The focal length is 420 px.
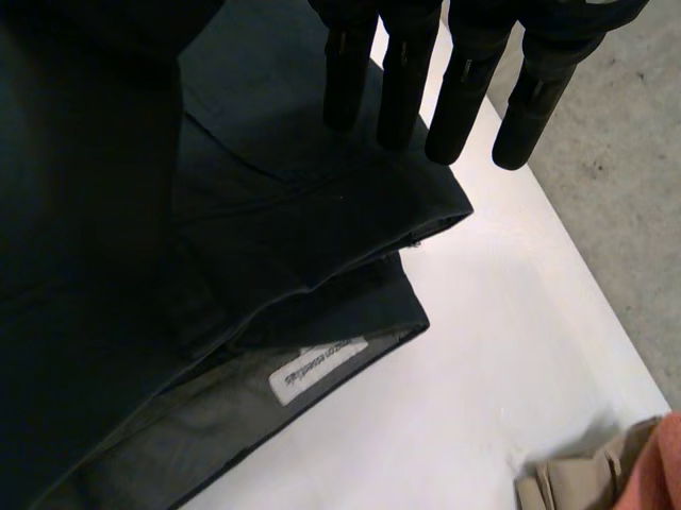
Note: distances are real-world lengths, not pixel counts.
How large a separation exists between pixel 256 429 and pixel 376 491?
0.079 meters

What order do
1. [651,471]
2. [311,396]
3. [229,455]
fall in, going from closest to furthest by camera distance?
[229,455] → [311,396] → [651,471]

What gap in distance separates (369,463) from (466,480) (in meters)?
0.081

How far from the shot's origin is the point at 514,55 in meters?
0.617

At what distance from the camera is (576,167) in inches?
23.03

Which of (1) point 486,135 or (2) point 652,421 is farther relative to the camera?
(1) point 486,135

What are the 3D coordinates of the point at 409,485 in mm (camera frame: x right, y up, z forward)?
(42, -135, 240)

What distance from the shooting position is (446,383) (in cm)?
29.6

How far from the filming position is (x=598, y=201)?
57.3 cm

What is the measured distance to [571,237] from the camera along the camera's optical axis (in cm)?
60.3

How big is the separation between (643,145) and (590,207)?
0.323 ft

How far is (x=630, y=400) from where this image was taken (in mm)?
478

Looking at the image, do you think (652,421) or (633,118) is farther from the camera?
(633,118)

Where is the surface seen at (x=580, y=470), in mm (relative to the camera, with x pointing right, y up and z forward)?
(157, -141, 267)

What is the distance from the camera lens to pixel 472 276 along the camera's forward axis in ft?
1.243

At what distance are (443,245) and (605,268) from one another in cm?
35.2

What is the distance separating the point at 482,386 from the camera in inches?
12.54

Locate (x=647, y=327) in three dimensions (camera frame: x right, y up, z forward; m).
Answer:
(0.417, -0.103, 0.557)

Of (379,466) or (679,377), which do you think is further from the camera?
(679,377)

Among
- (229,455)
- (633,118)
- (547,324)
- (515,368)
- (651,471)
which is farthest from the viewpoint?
(633,118)

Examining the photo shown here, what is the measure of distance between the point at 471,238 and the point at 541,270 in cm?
13.0

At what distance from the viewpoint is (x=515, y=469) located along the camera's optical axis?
30.0cm

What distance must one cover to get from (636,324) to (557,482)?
1.314ft
